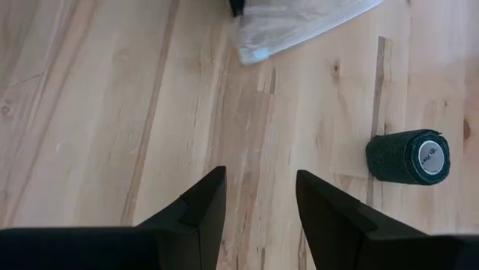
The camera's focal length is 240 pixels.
Determine the physical width of the dark green bandage roll. Report lengths in cm. A rough figure will do. about 5 cm
please estimate depth for the dark green bandage roll
Report lengths in cm. A rough figure will do. about 21 cm
